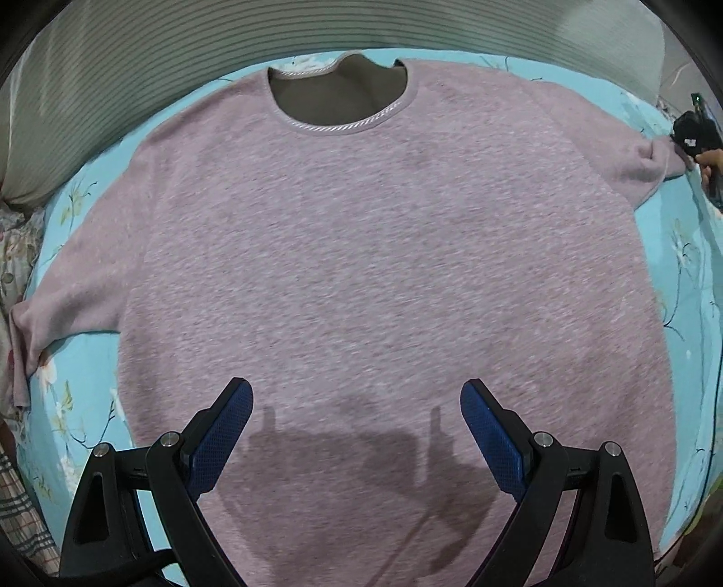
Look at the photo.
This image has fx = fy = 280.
hey which is further back, the point at (381,141) or the point at (199,455) The point at (381,141).
between the point at (422,75) and the point at (166,325) which is further from camera The point at (422,75).
The point at (418,318) — depth? Use m. 0.158 m.
Measure the straight-line distance from the point at (406,121) to the point at (418,318). Use m. 0.154 m.
Give me the range from the camera to the point at (164,149). Use m. 0.192 m.
Estimate the camera's range to the point at (406,121). Use m. 0.184 m.
